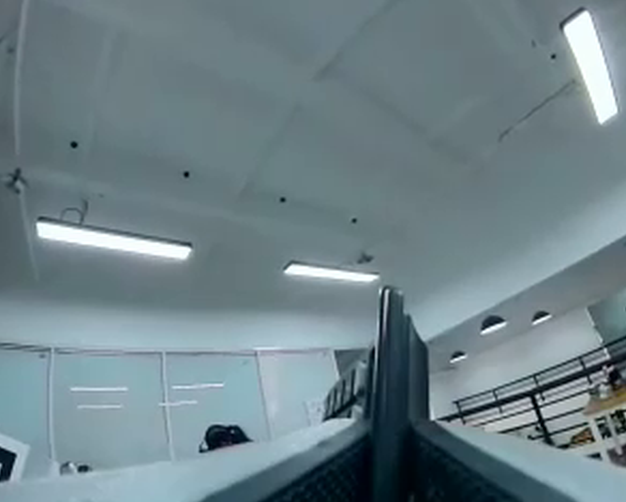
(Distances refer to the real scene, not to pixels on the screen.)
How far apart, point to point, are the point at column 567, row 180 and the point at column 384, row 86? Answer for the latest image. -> Roughly 2.43m
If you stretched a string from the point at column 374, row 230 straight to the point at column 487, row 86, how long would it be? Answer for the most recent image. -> Roughly 2.39m
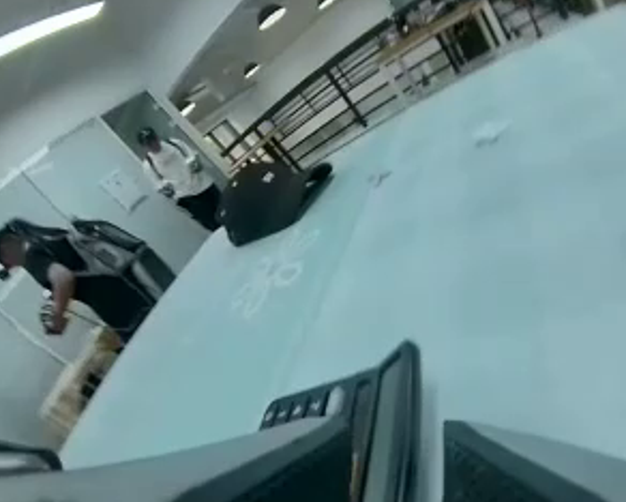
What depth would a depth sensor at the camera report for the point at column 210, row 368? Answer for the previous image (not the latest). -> Roughly 3.39m
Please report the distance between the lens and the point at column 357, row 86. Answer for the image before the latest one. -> Roughly 2.50m
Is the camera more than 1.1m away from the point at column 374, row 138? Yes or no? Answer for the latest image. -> No
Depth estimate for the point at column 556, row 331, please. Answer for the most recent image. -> Roughly 0.12m
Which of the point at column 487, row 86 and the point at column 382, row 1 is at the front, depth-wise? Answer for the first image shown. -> The point at column 382, row 1
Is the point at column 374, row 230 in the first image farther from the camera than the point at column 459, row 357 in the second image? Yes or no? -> Yes
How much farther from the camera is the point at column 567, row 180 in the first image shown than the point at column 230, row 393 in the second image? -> 2.65m
